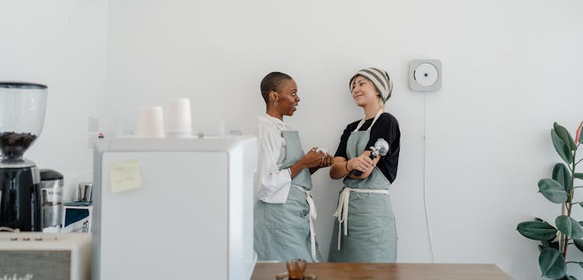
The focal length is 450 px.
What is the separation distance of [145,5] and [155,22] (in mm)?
124

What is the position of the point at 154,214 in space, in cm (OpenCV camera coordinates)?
(-31, 17, 101)

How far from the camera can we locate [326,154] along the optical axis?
2475 mm

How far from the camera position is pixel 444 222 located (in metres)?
2.73

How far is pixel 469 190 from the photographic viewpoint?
8.91 feet

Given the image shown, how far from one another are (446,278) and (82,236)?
3.39 feet

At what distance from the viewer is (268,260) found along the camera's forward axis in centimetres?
237

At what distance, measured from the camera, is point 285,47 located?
9.00 ft

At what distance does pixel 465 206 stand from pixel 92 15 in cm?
247

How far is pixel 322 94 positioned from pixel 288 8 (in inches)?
22.3

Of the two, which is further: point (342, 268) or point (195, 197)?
point (342, 268)

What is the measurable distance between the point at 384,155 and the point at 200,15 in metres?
1.41

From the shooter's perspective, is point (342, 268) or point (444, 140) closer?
point (342, 268)

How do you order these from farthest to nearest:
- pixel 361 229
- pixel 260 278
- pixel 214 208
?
1. pixel 361 229
2. pixel 260 278
3. pixel 214 208

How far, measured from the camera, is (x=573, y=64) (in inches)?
106

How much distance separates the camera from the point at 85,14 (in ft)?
8.02

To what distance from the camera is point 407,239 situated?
2.73m

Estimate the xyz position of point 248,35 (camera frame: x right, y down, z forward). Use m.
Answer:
(-0.27, -0.64, 2.75)

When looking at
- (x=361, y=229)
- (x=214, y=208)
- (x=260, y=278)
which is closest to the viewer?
(x=214, y=208)

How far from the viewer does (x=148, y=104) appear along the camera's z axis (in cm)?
280

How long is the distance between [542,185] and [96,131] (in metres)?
2.55

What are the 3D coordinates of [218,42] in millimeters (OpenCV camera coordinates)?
(-450, -604, 2764)

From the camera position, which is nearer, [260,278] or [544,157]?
[260,278]
